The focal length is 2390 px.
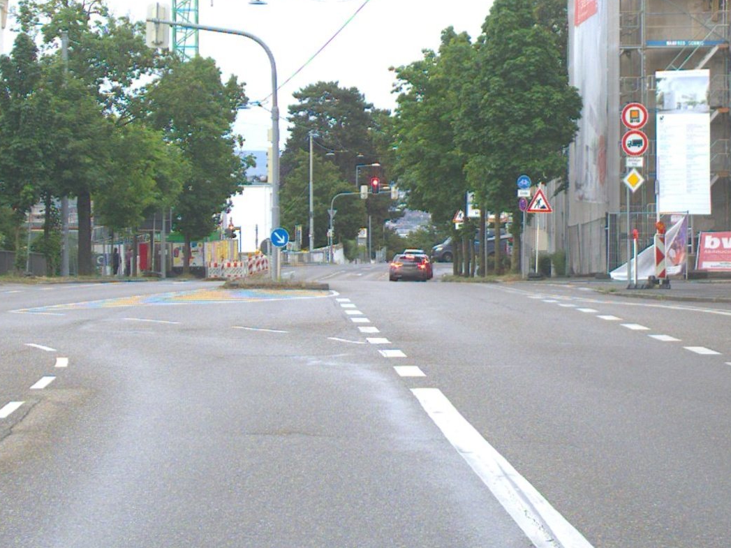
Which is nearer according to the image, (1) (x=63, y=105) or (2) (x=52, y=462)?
(2) (x=52, y=462)

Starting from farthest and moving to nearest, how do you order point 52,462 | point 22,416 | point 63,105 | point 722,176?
point 63,105
point 722,176
point 22,416
point 52,462

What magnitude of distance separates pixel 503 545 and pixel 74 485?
310 cm

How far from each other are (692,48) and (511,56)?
232 inches

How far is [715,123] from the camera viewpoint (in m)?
72.1

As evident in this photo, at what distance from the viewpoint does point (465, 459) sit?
15.0 meters

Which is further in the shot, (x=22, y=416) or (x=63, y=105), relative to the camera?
(x=63, y=105)

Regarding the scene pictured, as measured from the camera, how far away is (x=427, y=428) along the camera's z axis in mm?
17130

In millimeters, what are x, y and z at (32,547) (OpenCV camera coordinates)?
(-1494, 1219, 10719)

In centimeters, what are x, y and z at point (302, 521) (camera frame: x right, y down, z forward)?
(-31, 121, 1182)

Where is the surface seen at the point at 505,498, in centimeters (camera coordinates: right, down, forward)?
(75, 119, 1279)

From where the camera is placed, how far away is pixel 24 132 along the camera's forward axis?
257ft

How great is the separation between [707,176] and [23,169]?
22063mm

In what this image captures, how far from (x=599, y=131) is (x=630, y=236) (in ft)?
19.1

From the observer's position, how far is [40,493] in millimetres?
12795

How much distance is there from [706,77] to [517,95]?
6.49 metres

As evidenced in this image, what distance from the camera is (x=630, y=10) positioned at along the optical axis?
3045 inches

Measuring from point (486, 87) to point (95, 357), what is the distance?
2116 inches

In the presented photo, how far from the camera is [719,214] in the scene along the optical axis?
7692 centimetres

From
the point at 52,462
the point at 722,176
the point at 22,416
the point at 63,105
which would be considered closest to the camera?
the point at 52,462

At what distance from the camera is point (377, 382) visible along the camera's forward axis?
21.6 metres

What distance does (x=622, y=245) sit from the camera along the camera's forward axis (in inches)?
3139
